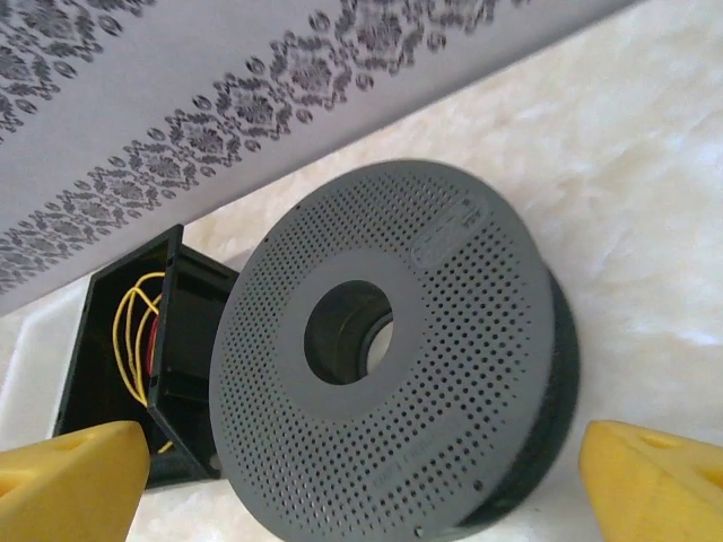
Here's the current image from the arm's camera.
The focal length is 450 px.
- Point [333, 166]: less than 8 in from camera? Return a boolean.
- False
- Along the viewing direction, how far away is point [146, 508], in inches? Answer in a sentence.
- In camera coordinates, point [146, 508] has a depth of 14.0 in.
- depth of point [41, 486]
[inches] Answer in a sentence.
- Point [41, 486] is at a depth of 2.6 in.
- Which is further off, point [472, 16] or point [216, 288]? Answer in a sentence.
- When point [472, 16] and point [216, 288] are compared by camera distance, the farther is point [216, 288].
- How far from the camera would you say point [159, 77] is, in inches? Answer in a sentence.
- Along the camera's viewing axis, point [159, 77] is 13.1 in out.
- What's the depth to point [520, 305], in inches? Answer in a sentence.
- The range from the camera to point [520, 305] is 7.1 in.
- Please determine how far apart point [146, 508] and point [520, 305] are. [inches] Answer in a sentence.
- From point [146, 508] to point [520, 305] it is 13.6 in.
